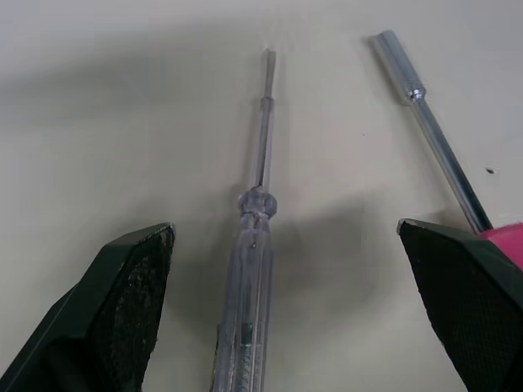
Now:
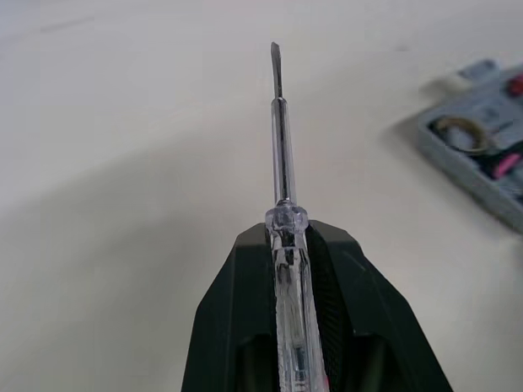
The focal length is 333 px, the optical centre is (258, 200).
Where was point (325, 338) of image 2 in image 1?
on the gripper
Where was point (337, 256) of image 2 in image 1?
on the gripper
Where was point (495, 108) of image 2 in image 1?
out of view
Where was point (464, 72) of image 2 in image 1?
out of view
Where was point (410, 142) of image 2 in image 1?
out of view
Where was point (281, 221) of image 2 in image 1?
on the gripper
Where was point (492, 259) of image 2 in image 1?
out of view
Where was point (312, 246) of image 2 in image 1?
on the gripper
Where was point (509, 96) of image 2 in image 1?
out of view
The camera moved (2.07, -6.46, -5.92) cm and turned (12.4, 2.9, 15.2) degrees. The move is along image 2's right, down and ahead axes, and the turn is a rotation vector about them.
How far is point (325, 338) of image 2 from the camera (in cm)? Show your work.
In image 1: it moves with the camera, so can't triangulate
Estimated depth ≈ 7.1 cm
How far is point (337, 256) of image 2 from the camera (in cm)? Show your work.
In image 1: it moves with the camera, so can't triangulate
Estimated depth ≈ 7.3 cm
